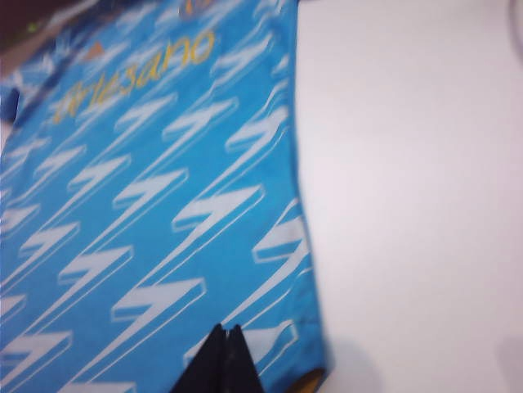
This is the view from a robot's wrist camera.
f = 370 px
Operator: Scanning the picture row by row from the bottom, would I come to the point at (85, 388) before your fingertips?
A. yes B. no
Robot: A
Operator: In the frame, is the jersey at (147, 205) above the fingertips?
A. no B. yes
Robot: B
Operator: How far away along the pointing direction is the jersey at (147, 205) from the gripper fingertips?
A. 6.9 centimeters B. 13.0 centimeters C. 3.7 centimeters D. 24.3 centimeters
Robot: D
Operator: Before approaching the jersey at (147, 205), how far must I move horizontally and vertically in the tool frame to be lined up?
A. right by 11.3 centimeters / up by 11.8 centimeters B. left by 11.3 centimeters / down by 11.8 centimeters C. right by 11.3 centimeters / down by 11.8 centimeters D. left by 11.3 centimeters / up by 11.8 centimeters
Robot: B
